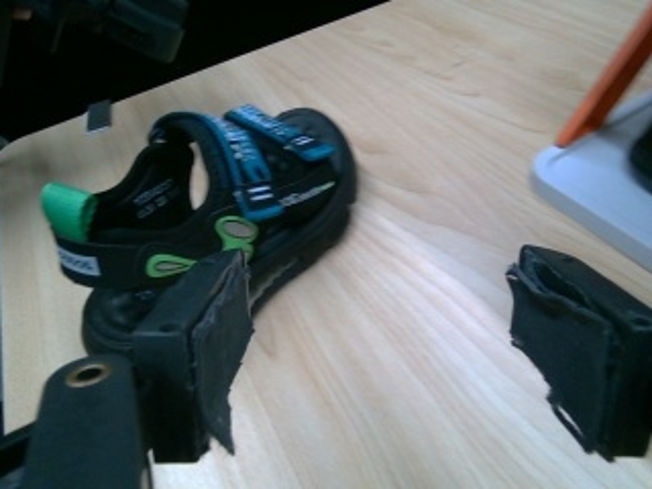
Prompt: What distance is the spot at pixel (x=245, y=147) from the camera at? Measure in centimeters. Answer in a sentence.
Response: From where the picture was taken, the spot at pixel (x=245, y=147) is about 20.8 centimeters away.

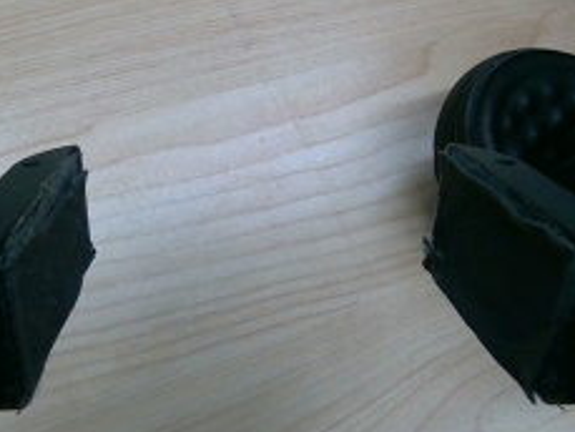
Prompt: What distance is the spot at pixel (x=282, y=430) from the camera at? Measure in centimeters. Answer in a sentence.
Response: From where the picture was taken, the spot at pixel (x=282, y=430) is about 15.4 centimeters away.

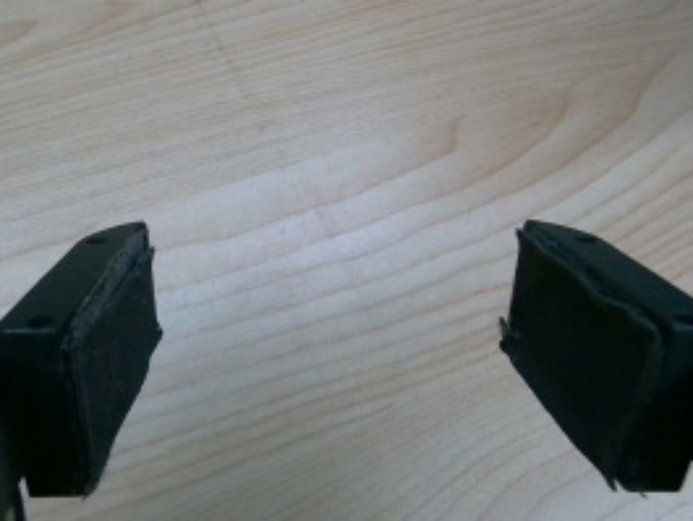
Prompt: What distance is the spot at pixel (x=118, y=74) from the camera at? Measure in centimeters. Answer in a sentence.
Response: From where the picture was taken, the spot at pixel (x=118, y=74) is about 20.1 centimeters away.

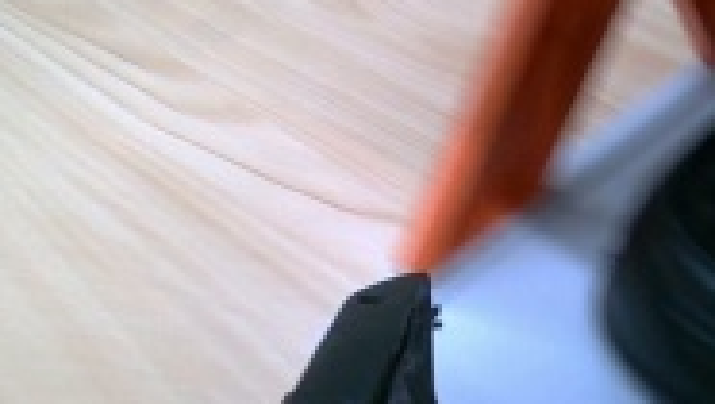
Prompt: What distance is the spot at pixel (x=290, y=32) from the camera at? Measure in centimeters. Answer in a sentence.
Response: From where the picture was taken, the spot at pixel (x=290, y=32) is about 28.0 centimeters away.

